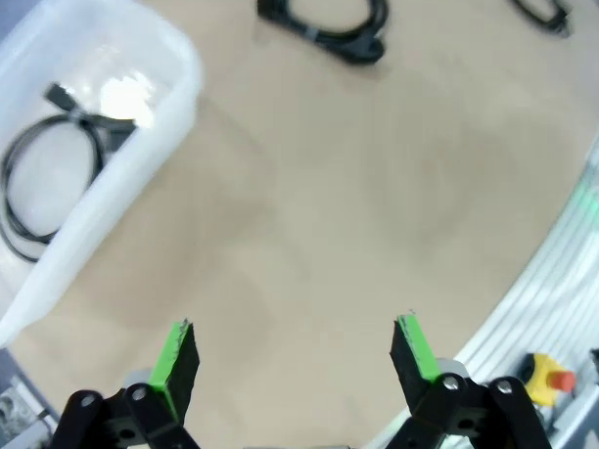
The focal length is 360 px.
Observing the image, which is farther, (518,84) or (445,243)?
(518,84)

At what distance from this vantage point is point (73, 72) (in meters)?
0.332

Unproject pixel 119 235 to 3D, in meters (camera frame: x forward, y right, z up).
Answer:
(0.338, -0.188, -0.011)

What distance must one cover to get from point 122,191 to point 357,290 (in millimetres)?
247

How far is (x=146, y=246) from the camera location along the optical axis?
1.116 ft

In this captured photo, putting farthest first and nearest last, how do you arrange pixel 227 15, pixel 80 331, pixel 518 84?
pixel 518 84 → pixel 227 15 → pixel 80 331

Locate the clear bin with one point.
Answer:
(168, 115)

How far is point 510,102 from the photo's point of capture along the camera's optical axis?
0.397 m

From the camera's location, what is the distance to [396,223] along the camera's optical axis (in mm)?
367

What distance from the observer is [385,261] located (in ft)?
1.188

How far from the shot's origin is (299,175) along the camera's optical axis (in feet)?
1.184

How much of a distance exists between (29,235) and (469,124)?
52.0 centimetres

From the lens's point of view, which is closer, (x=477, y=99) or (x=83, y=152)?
(x=83, y=152)

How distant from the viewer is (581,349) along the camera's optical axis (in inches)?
21.29

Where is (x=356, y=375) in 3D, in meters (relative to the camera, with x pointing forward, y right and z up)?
(0.350, 0.061, -0.159)

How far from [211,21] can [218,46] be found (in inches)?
1.61

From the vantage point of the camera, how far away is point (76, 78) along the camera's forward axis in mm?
335

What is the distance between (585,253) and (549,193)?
0.315 m
